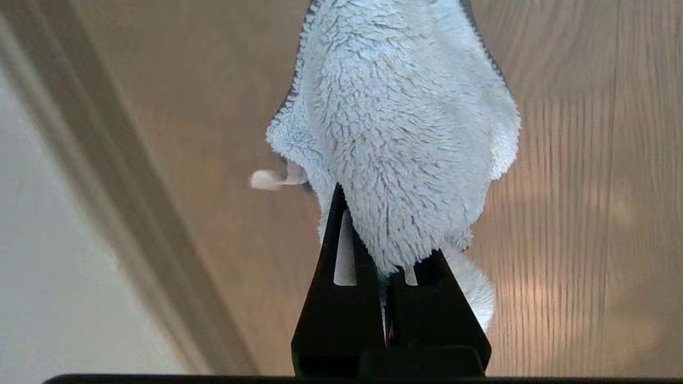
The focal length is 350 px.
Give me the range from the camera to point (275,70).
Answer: About 0.250 m.
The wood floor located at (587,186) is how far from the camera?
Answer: About 0.254 m.
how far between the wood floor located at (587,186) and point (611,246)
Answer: About 0.057 m.
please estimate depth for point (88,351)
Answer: About 0.268 m.
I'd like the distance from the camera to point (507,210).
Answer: About 0.272 m.
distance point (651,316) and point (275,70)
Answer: About 0.367 m.
